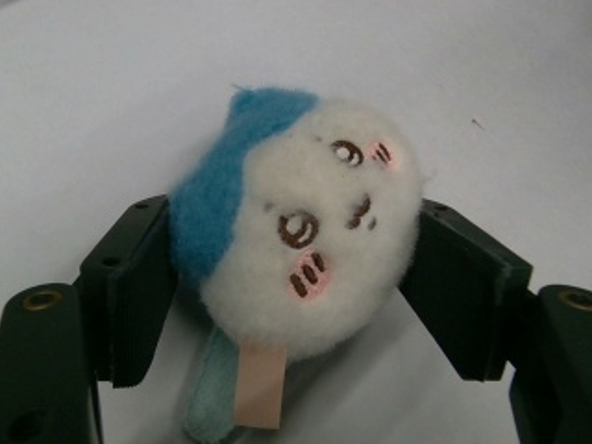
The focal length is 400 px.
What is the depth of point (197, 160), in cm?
12.6
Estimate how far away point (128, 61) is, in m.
0.137
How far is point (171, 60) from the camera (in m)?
0.139
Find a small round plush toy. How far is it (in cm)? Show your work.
Location: (296, 200)
Edges: (176, 265), (406, 265)
Size in the image = 406 − 176 = 230 px
Physical size ≈ 4.5 cm
Depth = focal length × physical size / size in the image = 400 × 4.5 / 230 = 7.8 cm
